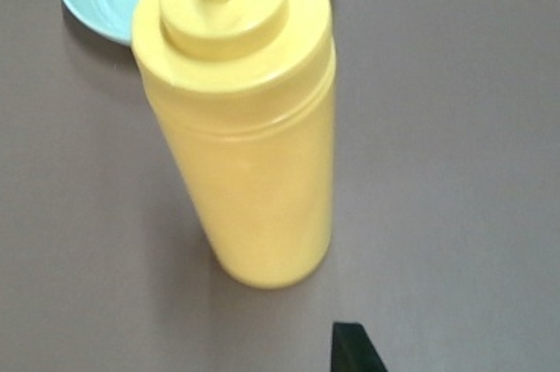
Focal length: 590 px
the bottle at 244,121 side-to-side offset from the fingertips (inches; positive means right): 0.9
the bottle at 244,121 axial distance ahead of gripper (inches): 0.4
